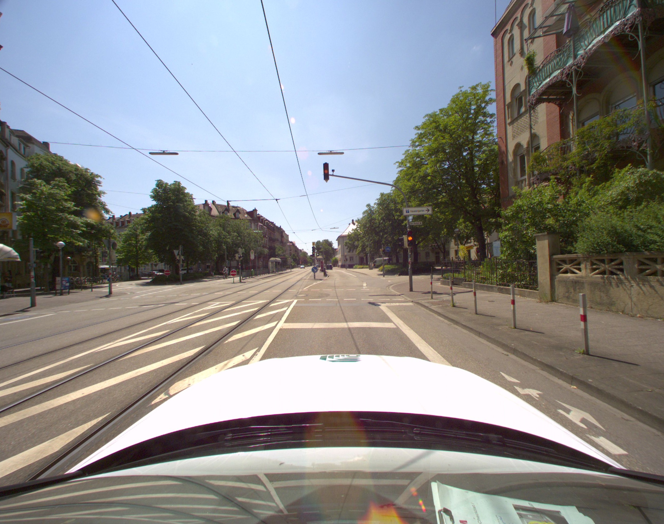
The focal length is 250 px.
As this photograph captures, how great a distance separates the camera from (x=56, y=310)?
11489 millimetres

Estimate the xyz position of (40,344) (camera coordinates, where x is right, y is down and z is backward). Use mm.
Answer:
(-6273, 1745, -5257)

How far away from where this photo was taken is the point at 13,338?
19.7ft

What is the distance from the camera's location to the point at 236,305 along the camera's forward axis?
380 inches

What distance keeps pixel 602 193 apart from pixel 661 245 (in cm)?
571

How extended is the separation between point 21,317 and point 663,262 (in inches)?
784

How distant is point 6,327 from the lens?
771cm

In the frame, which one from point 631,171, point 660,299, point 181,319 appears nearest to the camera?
point 660,299

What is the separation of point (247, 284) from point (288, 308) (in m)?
16.5

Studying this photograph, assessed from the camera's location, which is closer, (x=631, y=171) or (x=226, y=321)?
(x=226, y=321)

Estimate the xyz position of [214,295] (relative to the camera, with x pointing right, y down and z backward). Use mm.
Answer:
(-6951, 1968, -14177)

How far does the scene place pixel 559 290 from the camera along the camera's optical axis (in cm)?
715

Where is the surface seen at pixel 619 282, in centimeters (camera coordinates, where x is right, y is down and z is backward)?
(647, 50, -569)

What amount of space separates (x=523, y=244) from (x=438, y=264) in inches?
2212

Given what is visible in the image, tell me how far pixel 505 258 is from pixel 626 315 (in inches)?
172

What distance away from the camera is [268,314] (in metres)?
7.49

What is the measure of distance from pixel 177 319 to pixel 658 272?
40.7 ft

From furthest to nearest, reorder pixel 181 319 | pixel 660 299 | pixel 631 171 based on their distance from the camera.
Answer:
pixel 631 171 → pixel 181 319 → pixel 660 299

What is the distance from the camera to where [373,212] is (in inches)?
1353

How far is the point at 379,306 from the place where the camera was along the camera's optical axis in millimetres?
8994

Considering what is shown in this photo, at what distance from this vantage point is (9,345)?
5.20m

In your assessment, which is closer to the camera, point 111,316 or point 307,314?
point 307,314

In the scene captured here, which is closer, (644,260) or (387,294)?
(644,260)
